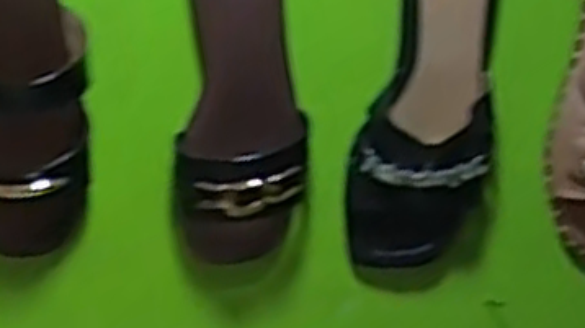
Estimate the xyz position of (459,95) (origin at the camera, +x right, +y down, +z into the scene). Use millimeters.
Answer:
(110, -45, 748)

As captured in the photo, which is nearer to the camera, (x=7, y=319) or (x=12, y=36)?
(x=12, y=36)

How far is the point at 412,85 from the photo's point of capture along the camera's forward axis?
0.748m

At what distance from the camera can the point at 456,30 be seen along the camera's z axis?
2.438 ft

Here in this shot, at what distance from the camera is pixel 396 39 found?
2.455ft

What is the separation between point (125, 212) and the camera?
2.491ft

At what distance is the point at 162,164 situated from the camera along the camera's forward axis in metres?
0.744

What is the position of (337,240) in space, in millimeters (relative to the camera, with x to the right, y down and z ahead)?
(32, 56, 798)

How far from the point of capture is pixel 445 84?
74.7 cm

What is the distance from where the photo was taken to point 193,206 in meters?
0.747

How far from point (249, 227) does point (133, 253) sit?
8.5cm

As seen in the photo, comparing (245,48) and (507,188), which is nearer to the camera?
(245,48)

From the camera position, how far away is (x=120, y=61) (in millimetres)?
728

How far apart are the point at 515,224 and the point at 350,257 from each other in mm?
123

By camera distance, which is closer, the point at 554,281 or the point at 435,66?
the point at 435,66

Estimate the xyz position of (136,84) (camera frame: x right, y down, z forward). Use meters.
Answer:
(-0.104, -0.054, 0.731)

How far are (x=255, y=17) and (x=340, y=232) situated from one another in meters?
0.174

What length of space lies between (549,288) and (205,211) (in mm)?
276

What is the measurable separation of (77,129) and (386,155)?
208 mm

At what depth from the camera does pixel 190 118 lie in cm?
74.0

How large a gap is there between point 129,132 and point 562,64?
29.7 cm
